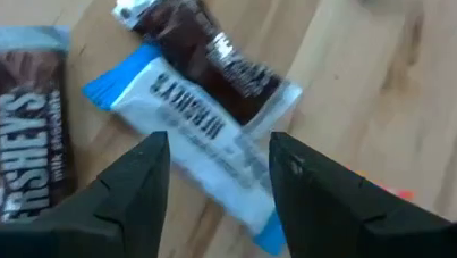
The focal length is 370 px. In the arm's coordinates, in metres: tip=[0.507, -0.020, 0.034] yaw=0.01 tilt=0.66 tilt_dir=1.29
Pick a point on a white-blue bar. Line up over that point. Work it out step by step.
White-blue bar: at (199, 135)
Spot straight below the gripper: (202, 158)
Error right in the picture ~ -0.001 m
Error up in the picture ~ 0.008 m
Picture right, in the arm's axes = (cos(yaw), sin(yaw)) = (cos(0.01), sin(0.01)) = (1.000, 0.010)
Picture up, in the arm's axes = (-sin(yaw), cos(yaw)) = (-0.010, 1.000)
Move = error right * picture right + error up * picture up = -0.001 * (1.000, 0.010) + 0.008 * (-0.010, 1.000) = (-0.001, 0.008) m
New position = tip + move = (0.507, -0.020) + (-0.001, 0.008) = (0.506, -0.012) m
Distance to move = sqrt((-0.001)**2 + 0.008**2) = 0.008 m
Lined up already (within 0.02 m)? 0.008 < 0.02, so yes
